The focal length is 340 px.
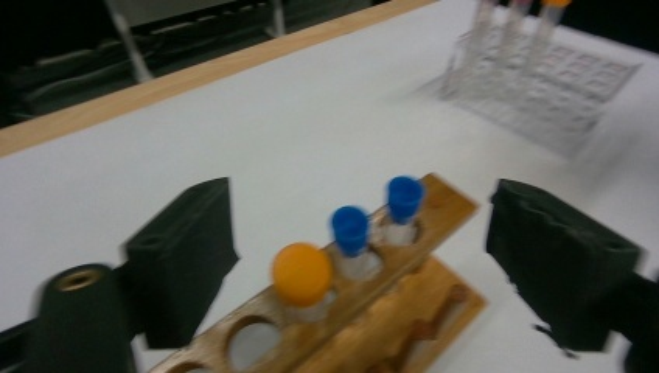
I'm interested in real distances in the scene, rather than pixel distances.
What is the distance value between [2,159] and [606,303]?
0.478 metres

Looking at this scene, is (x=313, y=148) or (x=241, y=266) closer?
(x=241, y=266)

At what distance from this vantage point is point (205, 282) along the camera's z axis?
7.7 cm

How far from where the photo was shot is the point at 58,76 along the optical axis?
1652mm

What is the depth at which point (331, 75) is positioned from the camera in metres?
0.451

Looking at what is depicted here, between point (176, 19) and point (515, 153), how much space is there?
215.0 centimetres

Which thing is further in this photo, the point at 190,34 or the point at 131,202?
the point at 190,34

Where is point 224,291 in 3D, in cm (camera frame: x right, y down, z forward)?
(-7.6, 7.6, 24.5)

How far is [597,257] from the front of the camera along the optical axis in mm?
61

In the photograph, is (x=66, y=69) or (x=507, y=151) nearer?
(x=507, y=151)

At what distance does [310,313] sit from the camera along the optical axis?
0.134m

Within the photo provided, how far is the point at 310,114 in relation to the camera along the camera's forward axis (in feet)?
1.284

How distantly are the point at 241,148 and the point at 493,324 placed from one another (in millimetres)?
272

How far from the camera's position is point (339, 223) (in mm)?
135

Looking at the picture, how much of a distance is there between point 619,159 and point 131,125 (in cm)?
51.8

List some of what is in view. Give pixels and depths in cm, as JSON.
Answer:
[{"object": "orange-capped tube", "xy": [302, 274], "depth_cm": 11.4}, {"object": "wooden tube rack", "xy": [366, 299], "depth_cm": 15.1}]

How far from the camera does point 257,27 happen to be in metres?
2.000

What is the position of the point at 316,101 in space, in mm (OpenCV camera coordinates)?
(-16, -103, 408)
